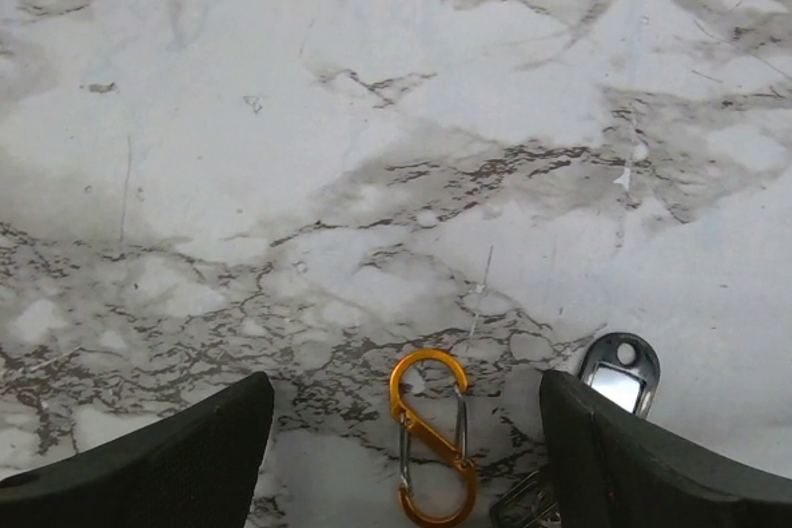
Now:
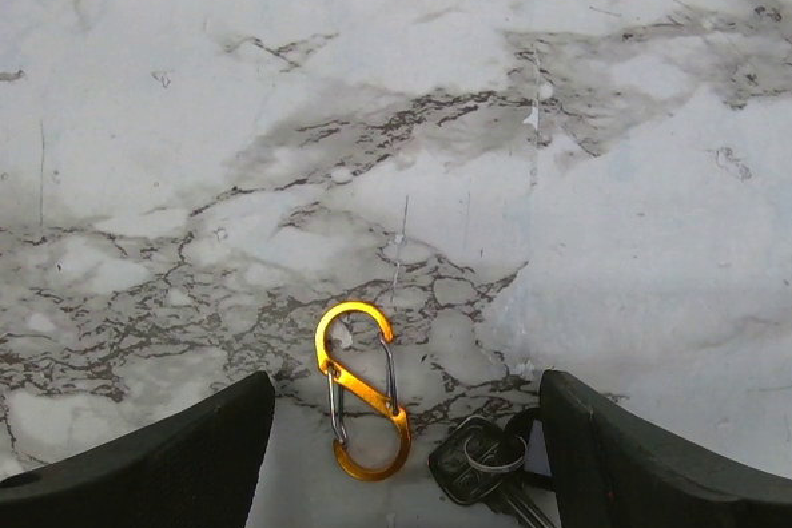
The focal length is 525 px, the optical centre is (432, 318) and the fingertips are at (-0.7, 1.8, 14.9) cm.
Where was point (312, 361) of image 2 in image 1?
[382, 404]
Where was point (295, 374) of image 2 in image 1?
[364, 416]
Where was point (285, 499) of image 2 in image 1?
out of view
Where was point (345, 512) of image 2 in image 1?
out of view
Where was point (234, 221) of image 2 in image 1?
[315, 255]
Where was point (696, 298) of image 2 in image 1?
[771, 375]
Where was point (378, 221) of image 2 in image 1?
[460, 269]
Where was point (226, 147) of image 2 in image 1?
[313, 180]
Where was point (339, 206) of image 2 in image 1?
[423, 250]
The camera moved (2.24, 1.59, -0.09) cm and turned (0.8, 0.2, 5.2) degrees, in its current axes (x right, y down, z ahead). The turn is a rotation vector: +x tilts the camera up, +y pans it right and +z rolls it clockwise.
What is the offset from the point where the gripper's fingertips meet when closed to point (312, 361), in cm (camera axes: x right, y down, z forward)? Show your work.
In image 1: (382, 404)
Lens distortion: small
Corrected for the turn = (382, 404) rotated by (-0.8, -0.2, -5.2) degrees = (388, 416)
Parallax in x = 388 - 312 = 76 px
Pixels from centre = 388 - 432 = -44 px
Depth = (focal length · move right - pixels from centre · move ahead) / parallax = (525 · 2.24 - (-44) · (-0.09)) / 76 = (1176 - 3.96) / 76 = 1172.04 / 76 = 15.4 cm
Right of the camera = (x - centre x) · depth / focal length = (312 - 432) · 15.4 / 525 = -3.5 cm
Down from the camera = (y - centre y) · depth / focal length = (361 - 318) · 15.4 / 525 = 1.3 cm
Offset = (right, down, depth) - fingertips = (-3.5, 1.3, 15.4) - (-0.7, 1.8, 14.9) = (-2.8, -0.5, 0.5) cm
Between the fingers? maybe
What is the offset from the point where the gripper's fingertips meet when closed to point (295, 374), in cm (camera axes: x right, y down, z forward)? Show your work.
In image 1: (364, 416)
Lens distortion: small
Corrected for the turn = (364, 416) rotated by (-0.8, -0.2, -5.2) degrees = (371, 430)
Parallax in x = 371 - 295 = 76 px
Pixels from centre = 371 - 432 = -61 px
Depth = (focal length · move right - pixels from centre · move ahead) / parallax = (525 · 2.24 - (-61) · (-0.09)) / 76 = (1176 - 5.49) / 76 = 1170.51 / 76 = 15.4 cm
Right of the camera = (x - centre x) · depth / focal length = (295 - 432) · 15.4 / 525 = -4.0 cm
Down from the camera = (y - centre y) · depth / focal length = (374 - 318) · 15.4 / 525 = 1.6 cm
Offset = (right, down, depth) - fingertips = (-4.0, 1.6, 15.4) - (-0.7, 1.8, 14.9) = (-3.3, -0.2, 0.5) cm
Between the fingers? maybe
